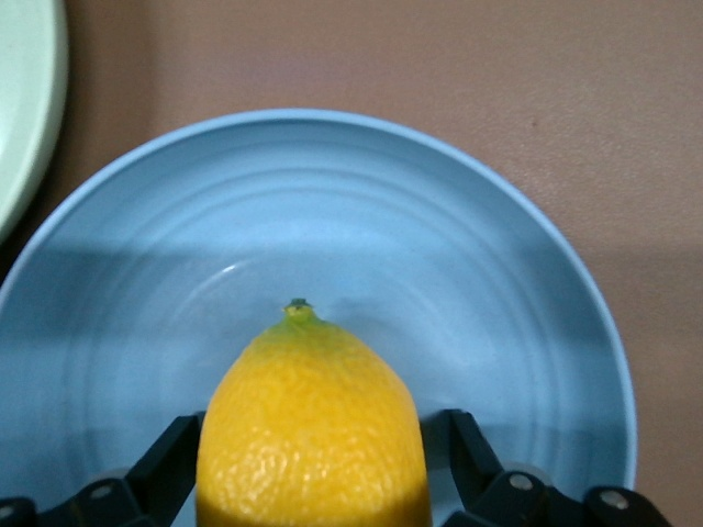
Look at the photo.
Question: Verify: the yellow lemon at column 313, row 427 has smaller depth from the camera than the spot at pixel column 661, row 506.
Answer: yes

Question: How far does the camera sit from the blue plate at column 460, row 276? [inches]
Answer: about 5in

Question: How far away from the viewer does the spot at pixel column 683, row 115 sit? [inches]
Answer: about 5in

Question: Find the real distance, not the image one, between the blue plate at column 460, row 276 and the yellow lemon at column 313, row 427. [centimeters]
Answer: about 7cm

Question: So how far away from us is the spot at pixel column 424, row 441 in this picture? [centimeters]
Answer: about 14cm

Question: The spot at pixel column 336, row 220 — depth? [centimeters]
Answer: about 13cm

